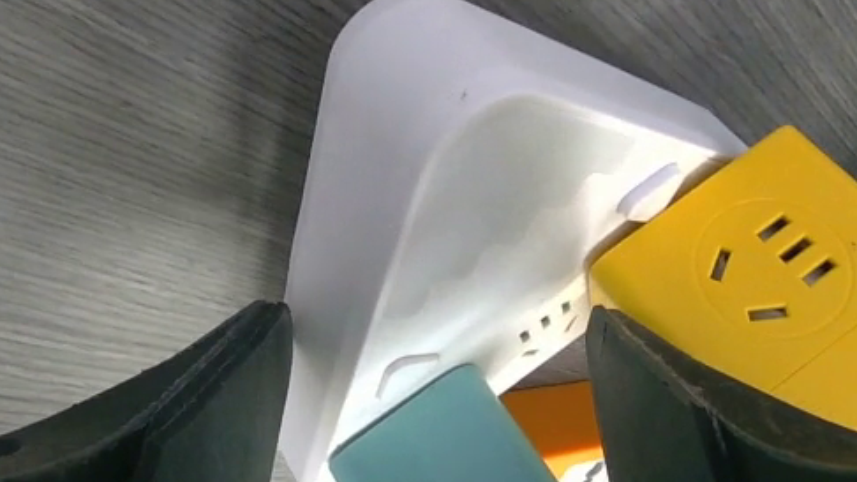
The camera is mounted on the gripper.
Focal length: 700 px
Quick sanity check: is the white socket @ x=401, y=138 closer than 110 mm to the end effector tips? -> yes
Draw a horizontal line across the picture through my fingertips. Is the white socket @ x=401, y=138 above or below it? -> above
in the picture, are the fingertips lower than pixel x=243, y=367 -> no
